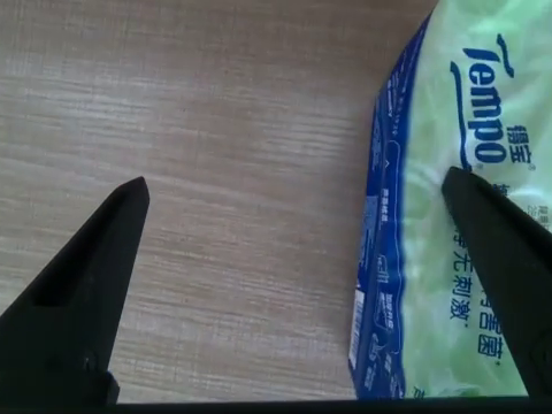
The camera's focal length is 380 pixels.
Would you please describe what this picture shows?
A blue and pale green Tempo package lies on a wood-grain surface, with two dark gripper fingers in view at the sides.
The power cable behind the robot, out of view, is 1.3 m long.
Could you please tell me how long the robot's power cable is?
The power cable is 1.3 m long.
What's the as-the-crow-flies distance from the tissue pack at pixel <436, 138> to the spot at pixel <346, 38>, in centimetres?
Best guess: 12.4 centimetres.
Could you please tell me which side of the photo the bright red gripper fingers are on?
The gripper fingers are black rather than red, and there is one on each side.
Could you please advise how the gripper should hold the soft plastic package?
Gently, without squeezing hard
Checking: how far is the spot at pixel <536, 169> from my camera right now, in centimetres?
About 11.1 centimetres from the camera.
